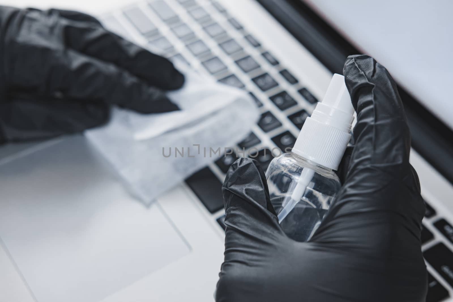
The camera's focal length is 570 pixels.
Prompt: Which is further off, the white spray nozzle at (327, 126) or the white cleaning wipe?
A) the white spray nozzle
B) the white cleaning wipe
Response: B) the white cleaning wipe

Prompt: What's the spatial distance between the white spray nozzle at (327, 126) and pixel (406, 74)?
A) 117 mm
B) 220 mm
C) 416 mm
D) 785 mm
Response: A) 117 mm

Prompt: Would the clear plastic bottle at (312, 165) be more than 400 mm from the camera in this shot?
A) Yes
B) No
Response: B) No

Prompt: Work out how far the white cleaning wipe at (175, 135) is from the black keyboard key at (207, 188).
A) 144 mm
B) 263 mm
C) 43 mm
D) 79 mm
Response: C) 43 mm

Prompt: What's the difference between how far pixel (416, 68) is and how far pixel (266, 236) is from the camera?
A) 75 mm
B) 137 mm
C) 252 mm
Response: A) 75 mm

